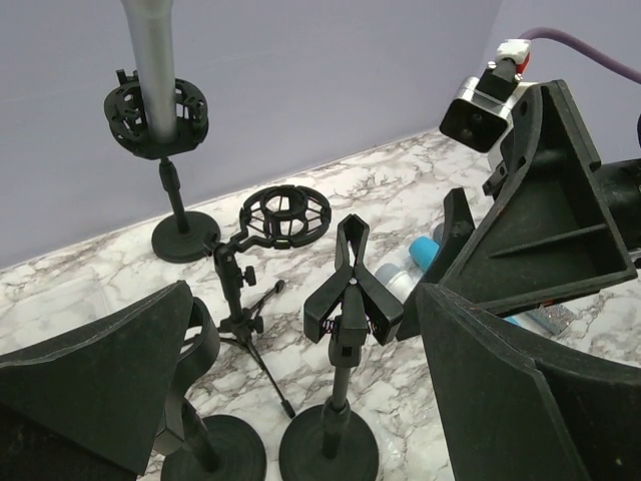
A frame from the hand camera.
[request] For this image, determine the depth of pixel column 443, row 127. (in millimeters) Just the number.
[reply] 290
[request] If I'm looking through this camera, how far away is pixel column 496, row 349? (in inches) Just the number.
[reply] 3.4
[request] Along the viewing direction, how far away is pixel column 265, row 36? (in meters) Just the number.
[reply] 0.591
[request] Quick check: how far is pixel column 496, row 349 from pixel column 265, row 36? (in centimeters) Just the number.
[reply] 62.2
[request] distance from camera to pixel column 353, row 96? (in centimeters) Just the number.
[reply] 75.2
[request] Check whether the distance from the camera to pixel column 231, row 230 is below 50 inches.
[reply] yes
